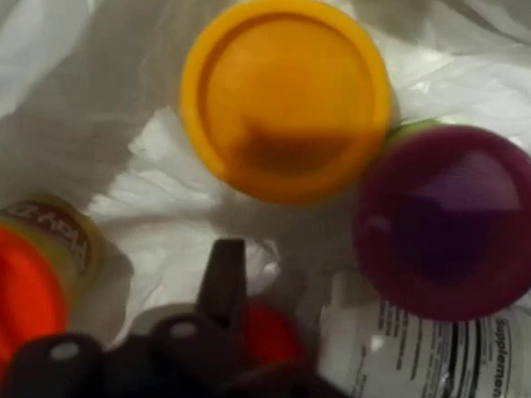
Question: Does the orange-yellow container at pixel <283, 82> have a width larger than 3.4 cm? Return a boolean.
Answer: True

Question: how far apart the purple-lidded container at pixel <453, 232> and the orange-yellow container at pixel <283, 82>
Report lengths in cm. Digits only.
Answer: 5.7

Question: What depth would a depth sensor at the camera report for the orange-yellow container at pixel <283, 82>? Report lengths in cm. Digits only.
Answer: 16.0

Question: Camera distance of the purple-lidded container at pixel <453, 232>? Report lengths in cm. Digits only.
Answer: 16.8

